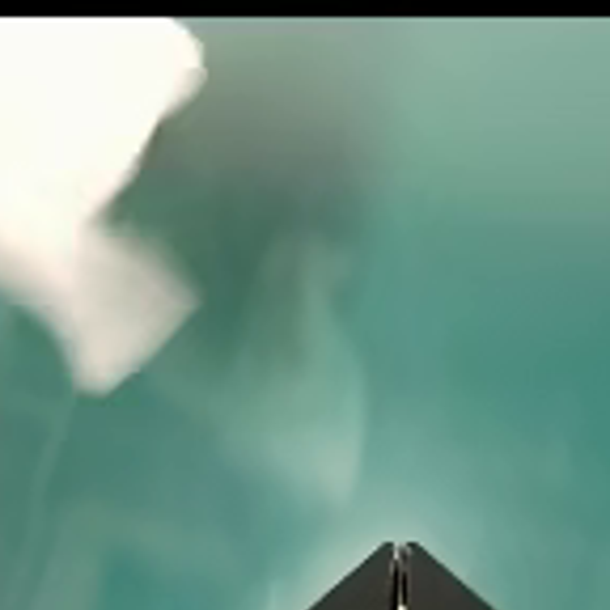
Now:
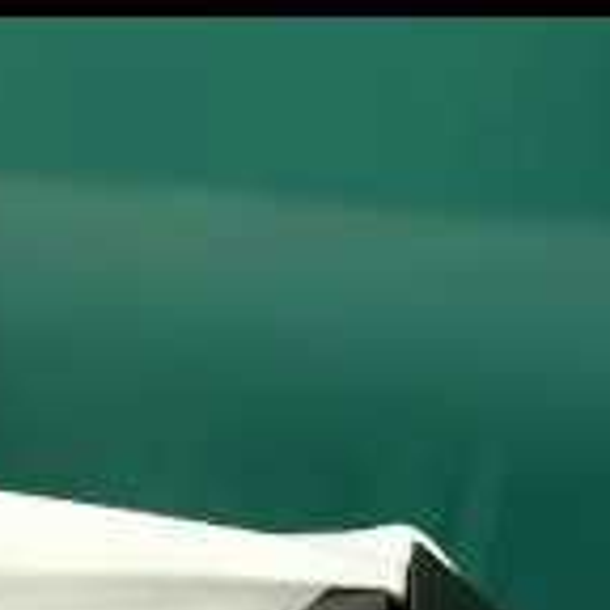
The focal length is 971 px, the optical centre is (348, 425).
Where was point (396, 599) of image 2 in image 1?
on the gripper
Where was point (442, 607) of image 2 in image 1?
on the gripper
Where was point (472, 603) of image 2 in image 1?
on the gripper
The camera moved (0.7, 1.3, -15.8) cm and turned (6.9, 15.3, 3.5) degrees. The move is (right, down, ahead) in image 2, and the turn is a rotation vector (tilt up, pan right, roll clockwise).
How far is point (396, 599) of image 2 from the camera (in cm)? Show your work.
Same point in image 1: it moves with the camera, so can't triangulate
Estimated depth ≈ 14.5 cm
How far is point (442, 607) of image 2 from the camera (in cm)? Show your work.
Same point in image 1: it moves with the camera, so can't triangulate
Estimated depth ≈ 13.5 cm
